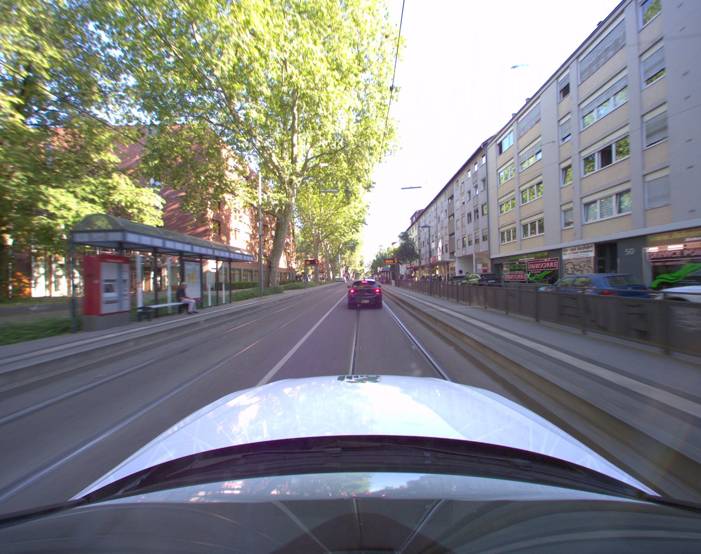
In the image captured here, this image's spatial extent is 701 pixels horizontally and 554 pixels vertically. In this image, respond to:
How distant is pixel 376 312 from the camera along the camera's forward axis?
11418mm

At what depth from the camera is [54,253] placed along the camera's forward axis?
615 inches

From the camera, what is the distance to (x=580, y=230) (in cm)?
1611

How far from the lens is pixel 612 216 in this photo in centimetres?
1414

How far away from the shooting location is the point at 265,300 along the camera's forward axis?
15051 millimetres

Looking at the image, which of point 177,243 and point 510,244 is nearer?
point 177,243

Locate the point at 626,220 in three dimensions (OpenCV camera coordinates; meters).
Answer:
(13.82, -2.76, 13.36)

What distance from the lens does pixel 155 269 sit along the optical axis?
9230 mm

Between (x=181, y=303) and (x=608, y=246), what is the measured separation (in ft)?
72.0

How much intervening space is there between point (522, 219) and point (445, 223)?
68.5ft

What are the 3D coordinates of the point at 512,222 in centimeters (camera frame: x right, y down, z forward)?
(1396, -463, 2333)

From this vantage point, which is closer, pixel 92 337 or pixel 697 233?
pixel 92 337

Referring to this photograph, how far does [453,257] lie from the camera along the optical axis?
127 feet

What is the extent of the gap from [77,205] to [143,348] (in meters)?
15.2

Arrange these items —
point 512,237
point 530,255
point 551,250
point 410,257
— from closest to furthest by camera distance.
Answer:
1. point 551,250
2. point 530,255
3. point 512,237
4. point 410,257

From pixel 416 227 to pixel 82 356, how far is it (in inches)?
2617

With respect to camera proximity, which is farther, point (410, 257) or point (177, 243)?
point (410, 257)

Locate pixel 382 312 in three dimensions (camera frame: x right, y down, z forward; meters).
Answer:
(1.16, 1.57, 11.37)

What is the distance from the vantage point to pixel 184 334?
23.2ft

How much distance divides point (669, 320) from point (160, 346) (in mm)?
9449

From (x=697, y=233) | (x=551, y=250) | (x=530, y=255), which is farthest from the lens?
(x=530, y=255)

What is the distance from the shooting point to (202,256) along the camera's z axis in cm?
1190

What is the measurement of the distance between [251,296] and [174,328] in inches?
461
